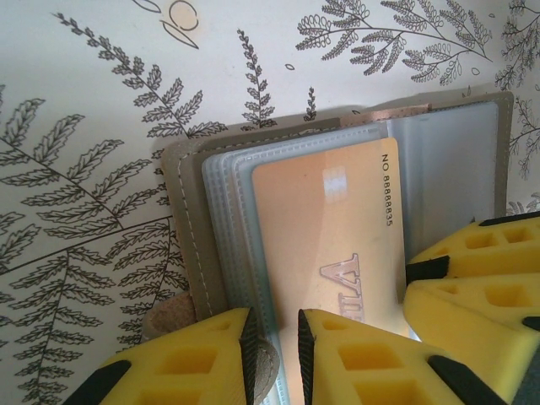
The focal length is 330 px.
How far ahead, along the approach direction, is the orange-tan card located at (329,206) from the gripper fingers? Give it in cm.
2.0 cm
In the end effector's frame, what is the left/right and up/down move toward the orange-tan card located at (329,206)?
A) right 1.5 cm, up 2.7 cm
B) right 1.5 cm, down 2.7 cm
A
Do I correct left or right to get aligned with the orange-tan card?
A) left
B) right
B
